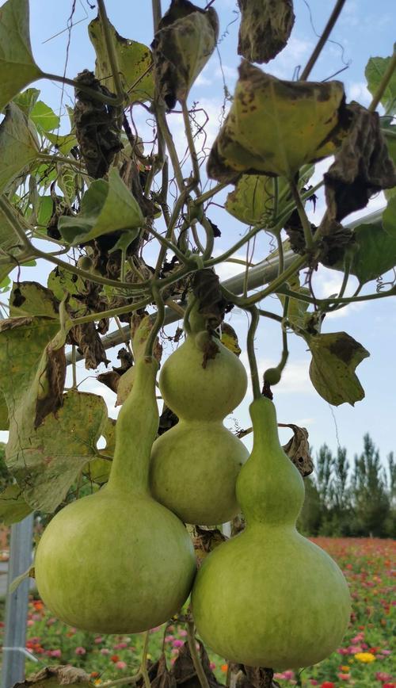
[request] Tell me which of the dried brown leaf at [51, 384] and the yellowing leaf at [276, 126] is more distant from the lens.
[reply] dried brown leaf
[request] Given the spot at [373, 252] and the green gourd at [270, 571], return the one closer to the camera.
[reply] green gourd at [270, 571]
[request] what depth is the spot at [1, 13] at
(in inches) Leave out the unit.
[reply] 43.3
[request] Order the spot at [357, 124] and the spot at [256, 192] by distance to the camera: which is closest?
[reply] spot at [357, 124]
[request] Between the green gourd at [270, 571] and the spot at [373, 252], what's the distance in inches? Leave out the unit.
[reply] 16.2
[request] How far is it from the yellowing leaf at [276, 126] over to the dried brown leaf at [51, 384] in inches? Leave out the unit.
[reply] 16.1
